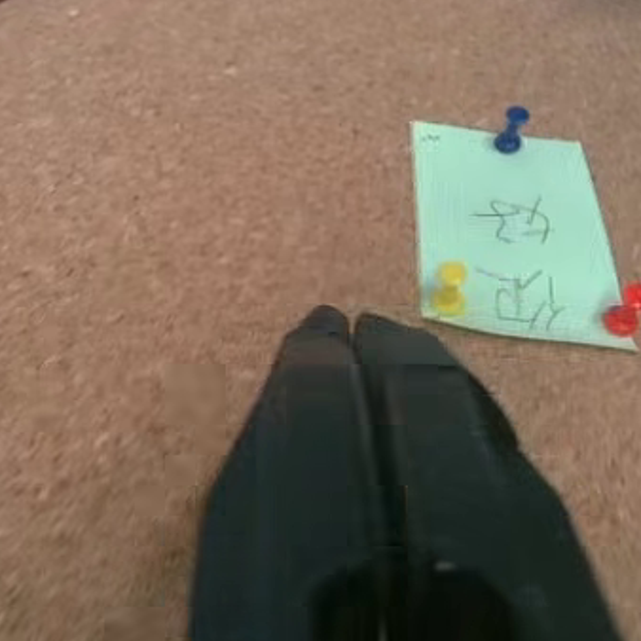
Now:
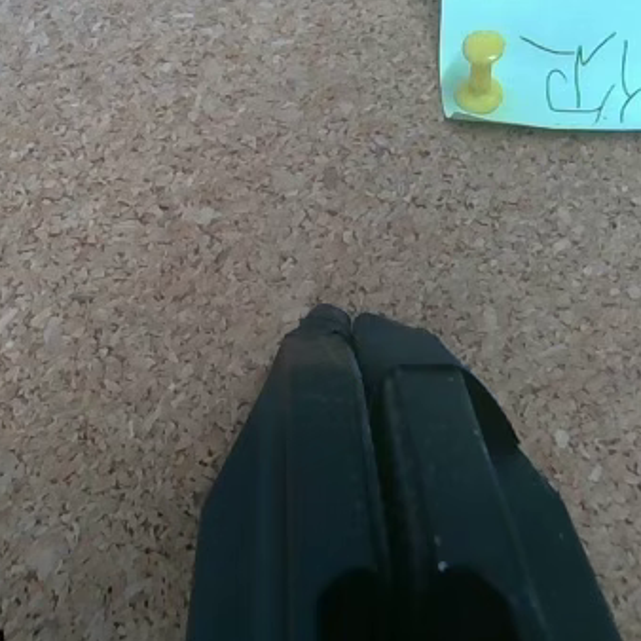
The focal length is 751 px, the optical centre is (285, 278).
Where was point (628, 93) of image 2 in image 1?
[554, 310]
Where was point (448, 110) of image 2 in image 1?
[424, 312]
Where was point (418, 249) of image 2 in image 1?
hidden
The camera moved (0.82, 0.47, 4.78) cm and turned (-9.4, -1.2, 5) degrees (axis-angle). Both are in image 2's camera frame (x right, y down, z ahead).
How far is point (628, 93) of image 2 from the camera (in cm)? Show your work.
Match in image 1: (554, 310)
Lens distortion: small
With the camera's turn undone = (554, 310) rotated by (9.4, 1.2, -5) degrees = (571, 161)
Parallax in y = 161 − 93 = 68 px
Pixels from centre = 161 − 278 = -117 px
Depth = (focal length × move down − pixels from centre × move ahead) ÷ parallax = (751 × 0.47 − (-117) × 4.78) ÷ 68 = (352.97 − (-559.26)) ÷ 68 = 912.23 ÷ 68 = 13.4 cm
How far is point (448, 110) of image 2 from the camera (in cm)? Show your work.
Match in image 1: (424, 312)
Lens distortion: small
With the camera's turn undone = (424, 312) rotated by (9.4, 1.2, -5) degrees = (438, 175)
Parallax in y = 175 − 110 = 65 px
Pixels from centre = 175 − 278 = -103 px
Depth = (focal length × move down − pixels from centre × move ahead) ÷ parallax = (751 × 0.47 − (-103) × 4.78) ÷ 65 = (352.97 − (-492.34)) ÷ 65 = 845.31 ÷ 65 = 13.0 cm
